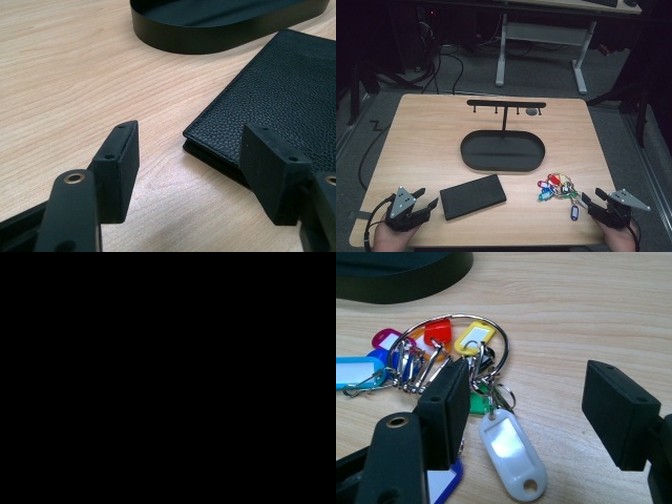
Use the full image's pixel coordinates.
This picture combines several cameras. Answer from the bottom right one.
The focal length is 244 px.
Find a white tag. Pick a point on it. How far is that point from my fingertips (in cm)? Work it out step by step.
Where the fingertips would meet: at (526, 384), depth ≈ 11.2 cm
White tag: at (511, 455), depth ≈ 12.4 cm
Forward = object depth - fingertip depth = 12.4 - 11.2 = 1.2 cm
Right of the fingertips ≈ -0.7 cm
Down from the fingertips ≈ 3.7 cm
Straight-line distance = √(forward² + right² + down²) = √(1.2² + (-0.7)² + 3.7²) = 4.0 cm
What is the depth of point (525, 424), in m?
0.145
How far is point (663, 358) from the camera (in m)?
0.170
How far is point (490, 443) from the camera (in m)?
0.127
